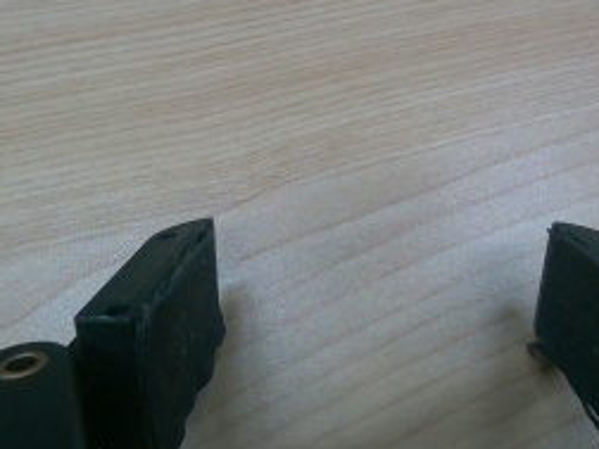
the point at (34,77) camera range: 14.1 cm.
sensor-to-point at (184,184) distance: 12.3 cm.
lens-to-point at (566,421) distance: 9.3 cm.
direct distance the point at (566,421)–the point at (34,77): 15.0 cm.
